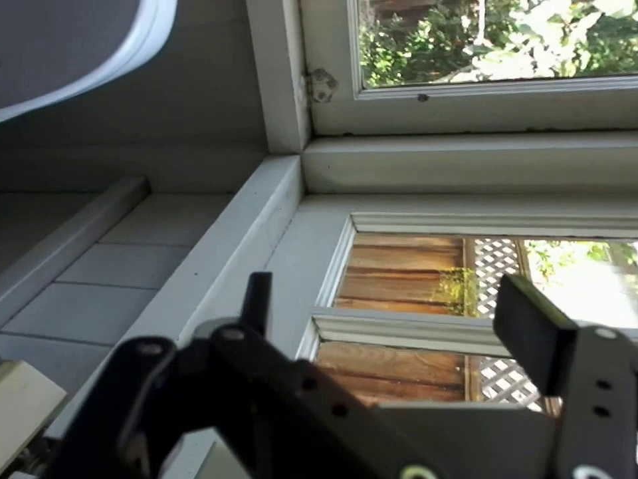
Q: which one closer to camera, point (214,315) or point (585,27)?
A: Point (214,315)
Q: How far is point (263,59) from me, looking through this camera in cm?
A: About 54.9 cm
Q: So which is further, point (468,245) or point (98,156)?
A: Point (98,156)
